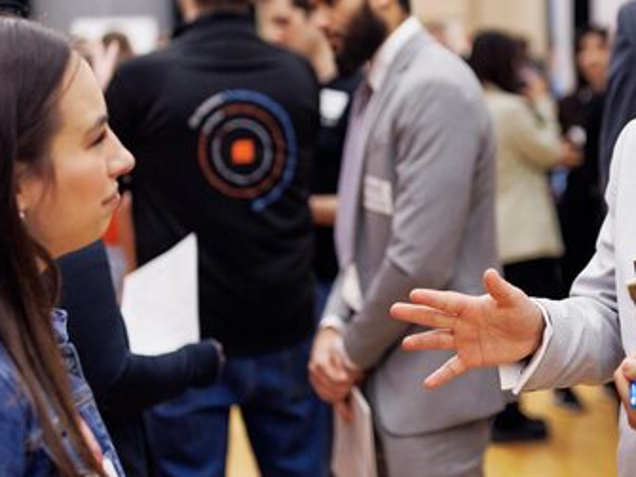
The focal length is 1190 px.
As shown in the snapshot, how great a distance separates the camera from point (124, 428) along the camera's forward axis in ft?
7.62

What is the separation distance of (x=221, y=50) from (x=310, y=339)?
75 cm

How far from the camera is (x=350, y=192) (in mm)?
2484

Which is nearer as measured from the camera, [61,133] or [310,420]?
[61,133]

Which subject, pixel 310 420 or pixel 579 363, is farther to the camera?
pixel 310 420

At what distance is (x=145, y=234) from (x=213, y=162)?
249 millimetres

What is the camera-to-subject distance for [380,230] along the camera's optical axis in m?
2.39

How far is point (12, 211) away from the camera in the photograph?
3.56 feet

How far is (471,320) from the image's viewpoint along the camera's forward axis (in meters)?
1.40

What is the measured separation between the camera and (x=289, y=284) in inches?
115

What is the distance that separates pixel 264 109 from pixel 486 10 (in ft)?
22.6

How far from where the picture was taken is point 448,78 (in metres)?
2.29

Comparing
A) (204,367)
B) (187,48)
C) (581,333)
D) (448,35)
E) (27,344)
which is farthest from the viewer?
(448,35)

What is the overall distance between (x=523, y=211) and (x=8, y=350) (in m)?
4.03

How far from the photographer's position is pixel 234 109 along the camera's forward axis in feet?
9.20

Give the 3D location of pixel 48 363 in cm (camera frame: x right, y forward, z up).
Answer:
(-24, 108, -11)

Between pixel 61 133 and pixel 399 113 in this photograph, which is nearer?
pixel 61 133

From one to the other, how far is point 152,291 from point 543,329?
1.06 m

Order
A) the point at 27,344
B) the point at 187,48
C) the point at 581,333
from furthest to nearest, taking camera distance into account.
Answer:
the point at 187,48 > the point at 581,333 > the point at 27,344

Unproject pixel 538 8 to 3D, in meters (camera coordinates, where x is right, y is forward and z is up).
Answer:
(1.69, 9.06, 1.76)

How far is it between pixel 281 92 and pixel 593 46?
10.5ft

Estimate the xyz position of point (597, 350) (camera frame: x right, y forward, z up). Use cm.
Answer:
(35, 148, -14)

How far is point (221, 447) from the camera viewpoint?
2.86m
